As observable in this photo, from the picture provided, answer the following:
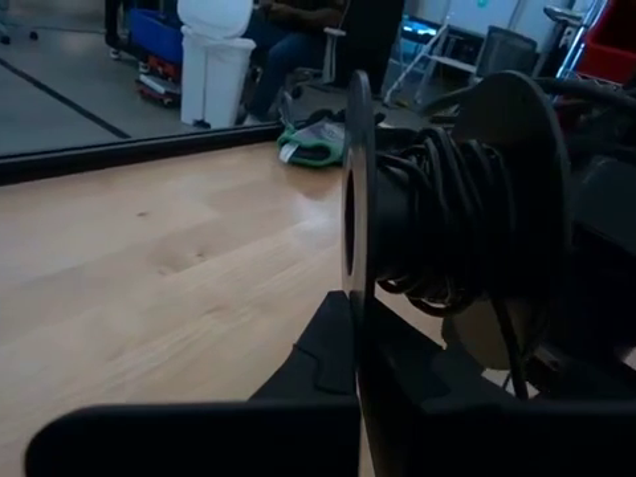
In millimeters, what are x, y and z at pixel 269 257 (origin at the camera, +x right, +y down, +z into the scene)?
(-39, 16, 348)

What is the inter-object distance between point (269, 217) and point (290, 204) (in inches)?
1.69

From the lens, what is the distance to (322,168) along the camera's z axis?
55.1 cm

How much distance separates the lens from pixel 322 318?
0.090 meters

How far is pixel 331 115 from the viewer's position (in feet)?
2.166

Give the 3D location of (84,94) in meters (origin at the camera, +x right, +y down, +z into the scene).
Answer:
(-1.609, -0.989, 2.940)

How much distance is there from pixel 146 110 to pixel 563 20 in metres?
2.513

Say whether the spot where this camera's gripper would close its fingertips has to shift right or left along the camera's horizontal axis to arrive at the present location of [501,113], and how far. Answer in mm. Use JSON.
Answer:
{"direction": "right", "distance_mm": 39}

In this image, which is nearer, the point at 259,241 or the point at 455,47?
the point at 259,241

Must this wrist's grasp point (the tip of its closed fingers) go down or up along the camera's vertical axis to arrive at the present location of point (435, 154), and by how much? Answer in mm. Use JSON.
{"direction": "up", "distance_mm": 41}

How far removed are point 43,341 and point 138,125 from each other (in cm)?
276.0

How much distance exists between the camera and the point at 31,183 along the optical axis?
35.9 centimetres

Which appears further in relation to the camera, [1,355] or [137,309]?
[137,309]

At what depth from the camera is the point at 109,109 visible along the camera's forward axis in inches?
110.52

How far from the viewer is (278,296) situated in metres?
0.309

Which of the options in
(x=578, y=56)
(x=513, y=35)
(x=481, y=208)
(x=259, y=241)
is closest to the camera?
(x=481, y=208)

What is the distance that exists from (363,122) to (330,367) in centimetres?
5.5

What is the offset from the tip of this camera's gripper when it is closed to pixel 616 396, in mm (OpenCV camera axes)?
(100, 39, 47)

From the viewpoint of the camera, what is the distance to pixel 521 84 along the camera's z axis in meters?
0.109

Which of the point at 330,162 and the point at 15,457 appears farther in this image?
the point at 330,162

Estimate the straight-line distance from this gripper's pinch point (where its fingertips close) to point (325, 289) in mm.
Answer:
222

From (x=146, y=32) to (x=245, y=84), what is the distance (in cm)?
95.7

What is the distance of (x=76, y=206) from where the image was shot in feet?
1.134

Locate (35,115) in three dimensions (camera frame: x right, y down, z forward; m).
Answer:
(-1.621, -0.702, 2.443)

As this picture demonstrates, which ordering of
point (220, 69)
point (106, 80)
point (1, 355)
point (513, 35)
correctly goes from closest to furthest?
1. point (1, 355)
2. point (220, 69)
3. point (513, 35)
4. point (106, 80)

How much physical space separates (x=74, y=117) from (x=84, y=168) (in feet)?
8.470

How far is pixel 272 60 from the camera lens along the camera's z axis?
2.705 meters
